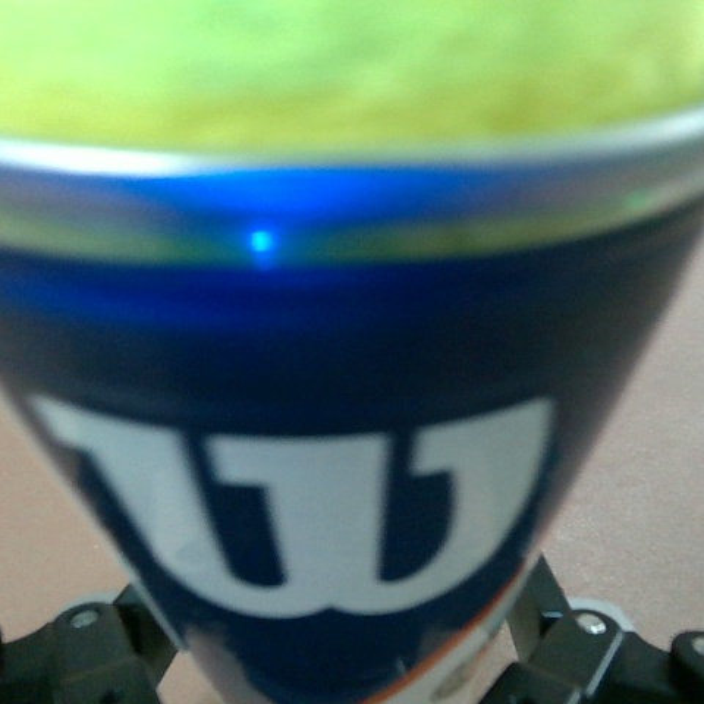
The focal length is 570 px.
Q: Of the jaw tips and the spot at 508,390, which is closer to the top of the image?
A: the spot at 508,390
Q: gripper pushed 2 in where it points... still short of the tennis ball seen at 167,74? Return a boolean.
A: true
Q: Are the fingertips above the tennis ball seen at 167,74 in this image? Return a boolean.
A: false
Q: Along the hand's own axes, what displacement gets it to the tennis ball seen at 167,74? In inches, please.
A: 3.6 in left, then 7.2 in up, then 4.4 in forward
